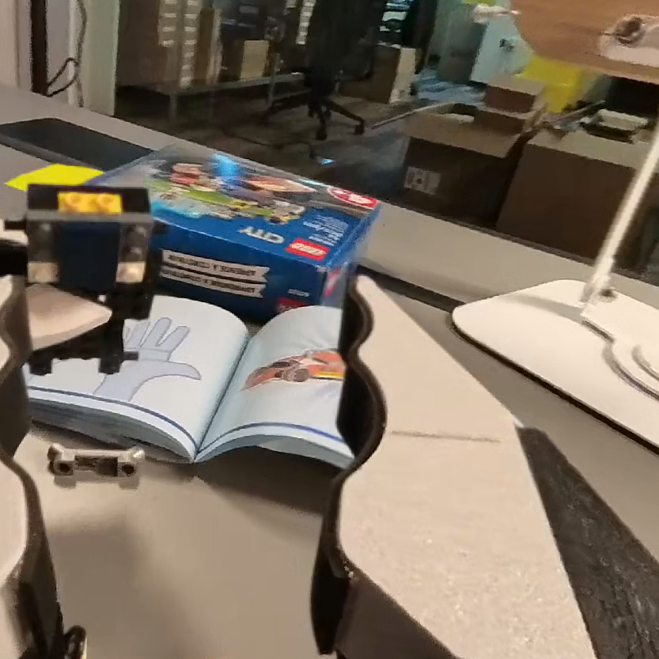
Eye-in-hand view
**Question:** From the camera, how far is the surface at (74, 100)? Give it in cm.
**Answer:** 346.1 centimeters

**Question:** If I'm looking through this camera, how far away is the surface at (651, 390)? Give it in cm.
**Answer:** 38.0 centimeters

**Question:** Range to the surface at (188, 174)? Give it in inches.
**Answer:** 16.3 inches

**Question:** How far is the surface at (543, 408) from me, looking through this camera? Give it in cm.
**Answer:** 35.3 centimeters

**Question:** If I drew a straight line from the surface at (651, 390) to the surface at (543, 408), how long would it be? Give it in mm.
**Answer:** 66 millimeters

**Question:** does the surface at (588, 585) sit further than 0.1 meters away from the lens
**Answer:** no

